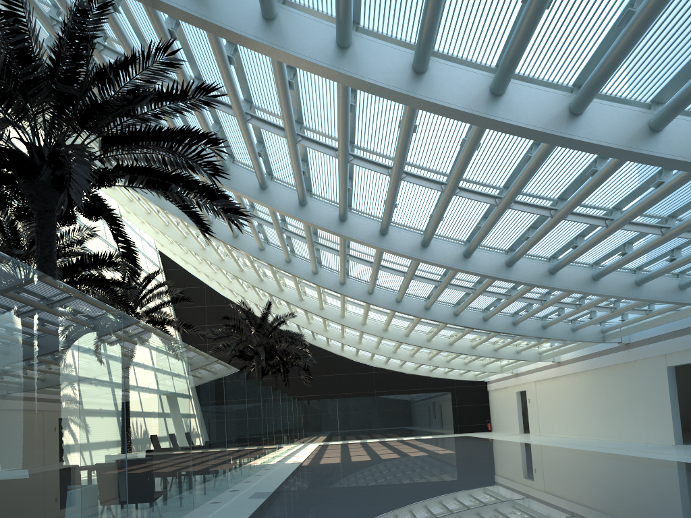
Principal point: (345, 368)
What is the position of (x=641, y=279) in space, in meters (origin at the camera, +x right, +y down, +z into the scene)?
(6.39, -1.92, 12.71)

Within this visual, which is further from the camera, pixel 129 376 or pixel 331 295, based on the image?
pixel 331 295

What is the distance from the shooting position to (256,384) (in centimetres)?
1717

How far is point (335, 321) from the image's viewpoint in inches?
990

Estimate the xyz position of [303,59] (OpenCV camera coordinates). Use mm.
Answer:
(-501, -3671, 6993)

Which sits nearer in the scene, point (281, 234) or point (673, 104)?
point (673, 104)

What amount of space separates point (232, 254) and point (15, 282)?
1885 cm

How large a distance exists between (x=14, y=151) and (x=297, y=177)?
5.76 m

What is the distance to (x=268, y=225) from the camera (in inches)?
640

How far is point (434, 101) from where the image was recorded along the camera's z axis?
22.8 feet

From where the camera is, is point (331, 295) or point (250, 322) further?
point (250, 322)

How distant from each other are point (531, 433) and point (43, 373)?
27.5 m

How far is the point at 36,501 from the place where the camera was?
4604 millimetres

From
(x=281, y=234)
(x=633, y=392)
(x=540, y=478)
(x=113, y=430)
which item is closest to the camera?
(x=113, y=430)

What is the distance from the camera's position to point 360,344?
31185mm

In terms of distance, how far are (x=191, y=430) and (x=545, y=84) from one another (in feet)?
23.0

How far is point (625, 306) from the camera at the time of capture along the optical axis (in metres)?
15.4

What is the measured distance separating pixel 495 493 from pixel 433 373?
27937 mm

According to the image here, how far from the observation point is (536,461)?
49.1ft

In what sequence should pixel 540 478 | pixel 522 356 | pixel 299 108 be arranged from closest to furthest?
pixel 299 108 < pixel 540 478 < pixel 522 356

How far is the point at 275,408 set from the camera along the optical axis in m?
21.7

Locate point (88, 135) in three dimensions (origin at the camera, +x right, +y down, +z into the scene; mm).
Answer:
(-2995, -2714, 6863)

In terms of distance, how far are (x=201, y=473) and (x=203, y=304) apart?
29489 mm
